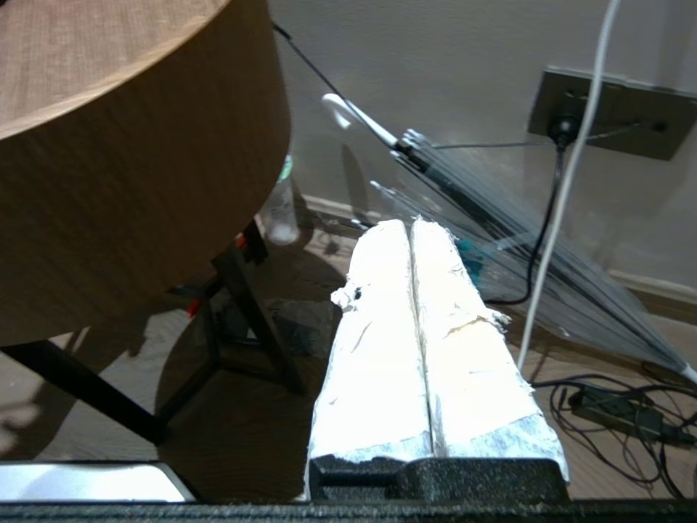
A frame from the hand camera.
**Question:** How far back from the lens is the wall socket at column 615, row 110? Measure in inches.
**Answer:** 20.9 inches

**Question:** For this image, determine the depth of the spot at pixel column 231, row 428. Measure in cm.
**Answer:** 73.2 centimetres

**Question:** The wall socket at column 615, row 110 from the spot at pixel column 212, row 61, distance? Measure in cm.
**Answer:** 46.6 centimetres

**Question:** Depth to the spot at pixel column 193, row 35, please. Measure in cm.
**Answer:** 26.7 centimetres

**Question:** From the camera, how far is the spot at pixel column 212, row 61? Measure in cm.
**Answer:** 28.3 centimetres

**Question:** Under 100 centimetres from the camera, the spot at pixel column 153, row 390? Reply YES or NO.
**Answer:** YES

